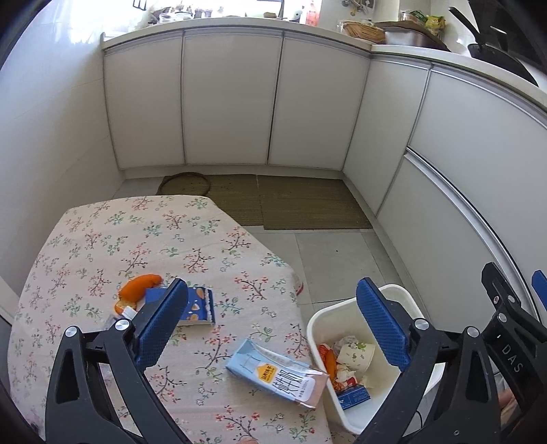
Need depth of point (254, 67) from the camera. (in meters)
about 0.673 meters

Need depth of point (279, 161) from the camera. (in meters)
about 1.001 meters

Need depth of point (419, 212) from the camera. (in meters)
about 0.546 meters

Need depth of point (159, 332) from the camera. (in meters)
about 0.072 meters

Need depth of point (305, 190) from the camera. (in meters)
about 1.019 meters

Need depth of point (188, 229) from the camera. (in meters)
about 0.394 meters

